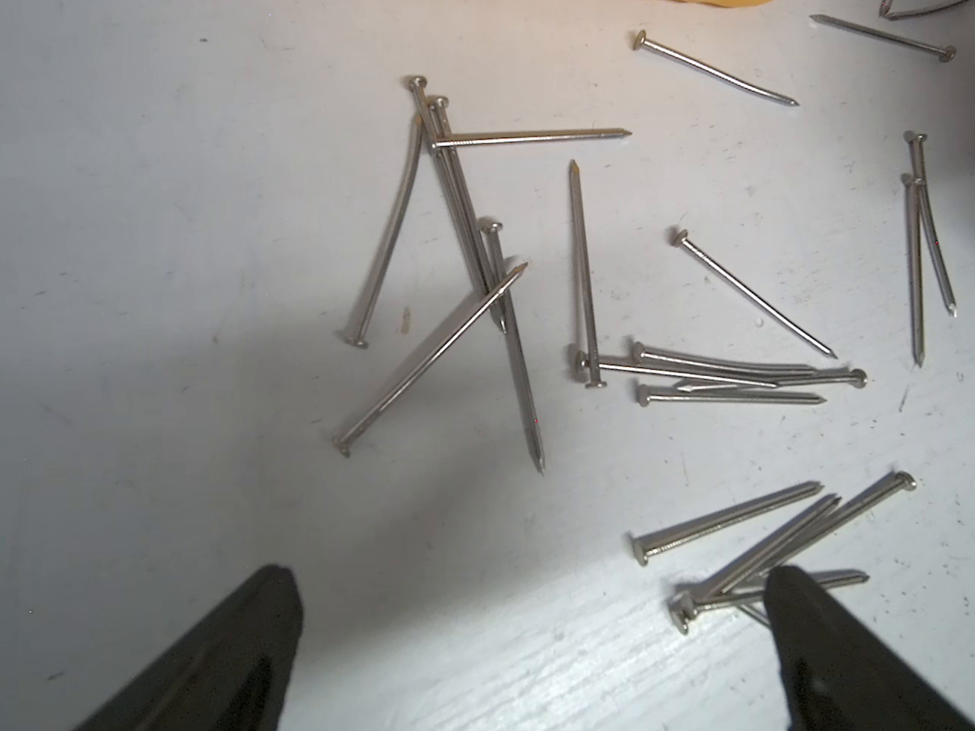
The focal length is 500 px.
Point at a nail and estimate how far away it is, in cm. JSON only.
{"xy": [681, 236], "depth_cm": 17.9}
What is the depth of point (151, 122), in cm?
14.6
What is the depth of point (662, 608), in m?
0.155
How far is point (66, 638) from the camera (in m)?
0.119
